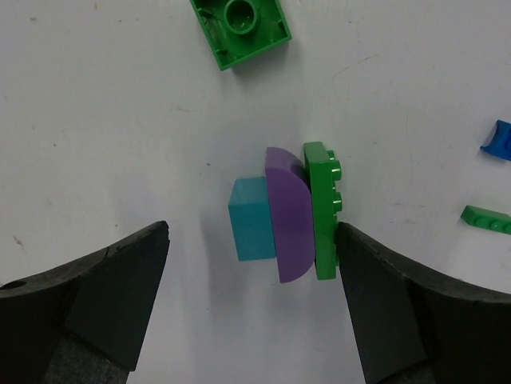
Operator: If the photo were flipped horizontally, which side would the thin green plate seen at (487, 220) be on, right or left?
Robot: left
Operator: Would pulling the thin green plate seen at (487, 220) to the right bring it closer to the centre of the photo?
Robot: no
